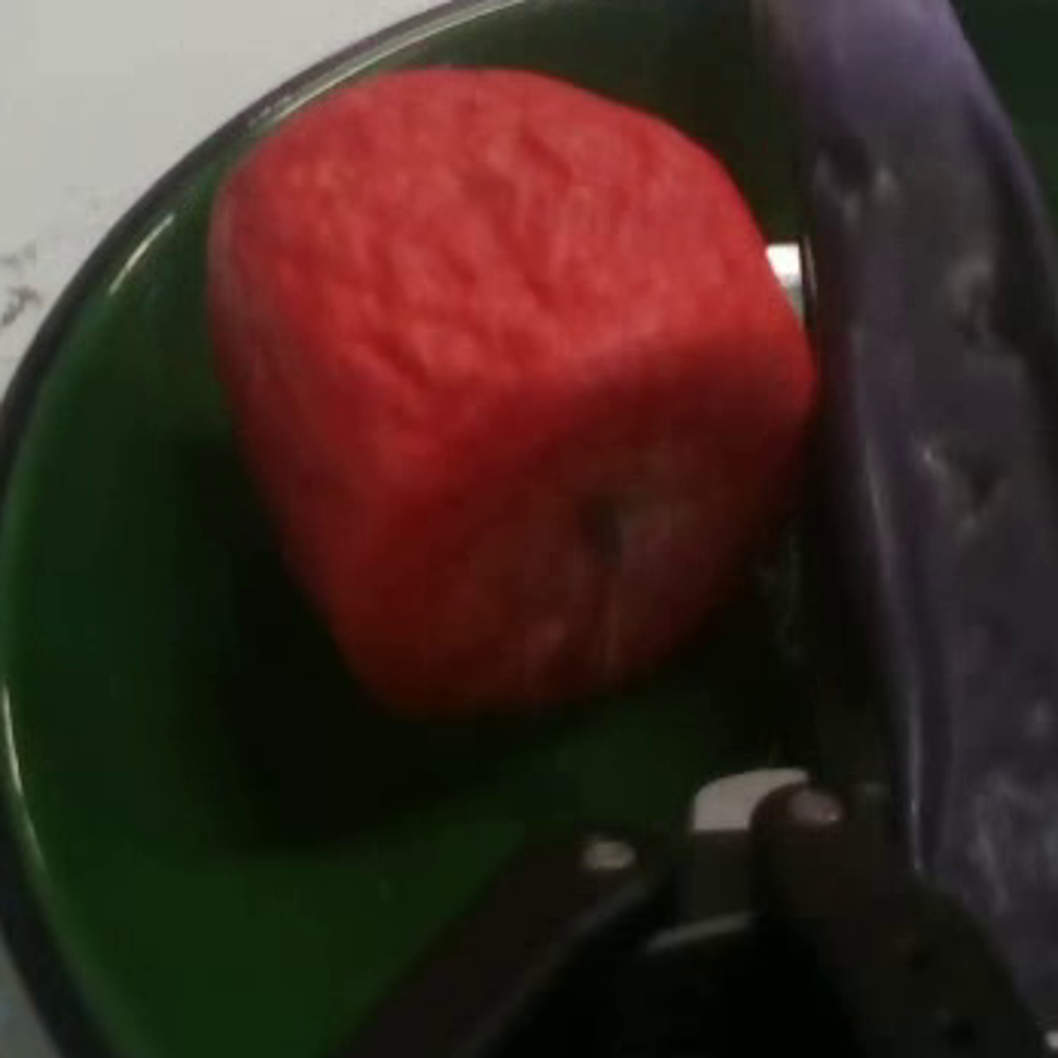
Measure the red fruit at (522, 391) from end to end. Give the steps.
Actual span ~ 7.9 cm
Edge pixels: (391, 75), (639, 672)
Apparent span = sqrt((639 - 391)**2 + (672 - 75)**2) = 646 px
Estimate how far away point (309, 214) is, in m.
0.202
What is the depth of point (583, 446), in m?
0.194
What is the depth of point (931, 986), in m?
0.109
